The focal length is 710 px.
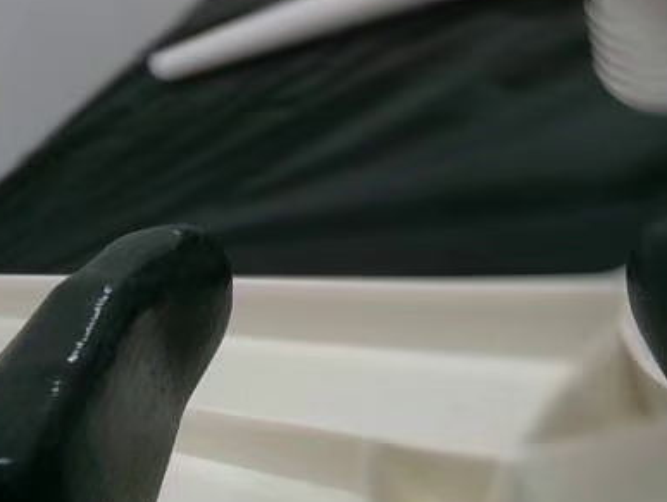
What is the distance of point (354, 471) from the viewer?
177mm

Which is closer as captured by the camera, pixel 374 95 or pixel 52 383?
pixel 52 383

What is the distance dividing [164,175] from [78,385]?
15.11 inches

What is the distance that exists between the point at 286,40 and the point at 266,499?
1.204 ft

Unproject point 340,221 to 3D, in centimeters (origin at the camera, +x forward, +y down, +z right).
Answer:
(29.6, -1.3, 0.3)

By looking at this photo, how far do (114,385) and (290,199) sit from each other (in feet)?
0.876

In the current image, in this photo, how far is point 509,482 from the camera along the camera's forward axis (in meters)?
0.150

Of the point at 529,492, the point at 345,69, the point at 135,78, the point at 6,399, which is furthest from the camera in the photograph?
the point at 135,78

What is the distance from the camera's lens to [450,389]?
0.589 ft

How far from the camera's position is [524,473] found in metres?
0.149

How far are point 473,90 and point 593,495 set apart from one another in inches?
9.24

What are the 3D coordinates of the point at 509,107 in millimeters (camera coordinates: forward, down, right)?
(308, -65, 79)

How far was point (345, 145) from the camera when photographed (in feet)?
1.158

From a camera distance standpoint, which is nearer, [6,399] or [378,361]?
[6,399]

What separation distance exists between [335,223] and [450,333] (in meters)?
0.120

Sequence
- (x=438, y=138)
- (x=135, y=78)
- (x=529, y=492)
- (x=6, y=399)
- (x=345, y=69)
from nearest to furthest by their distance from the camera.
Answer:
(x=6, y=399) < (x=529, y=492) < (x=438, y=138) < (x=345, y=69) < (x=135, y=78)

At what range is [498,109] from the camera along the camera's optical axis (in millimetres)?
311

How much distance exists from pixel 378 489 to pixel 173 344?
100 millimetres

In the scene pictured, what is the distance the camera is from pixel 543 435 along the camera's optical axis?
151 mm

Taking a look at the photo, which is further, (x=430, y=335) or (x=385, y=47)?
(x=385, y=47)

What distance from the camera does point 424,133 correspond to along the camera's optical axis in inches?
12.79

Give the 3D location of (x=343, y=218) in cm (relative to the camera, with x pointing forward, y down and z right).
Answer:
(29.8, -1.4, 0.5)

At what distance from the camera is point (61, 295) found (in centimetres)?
7.5
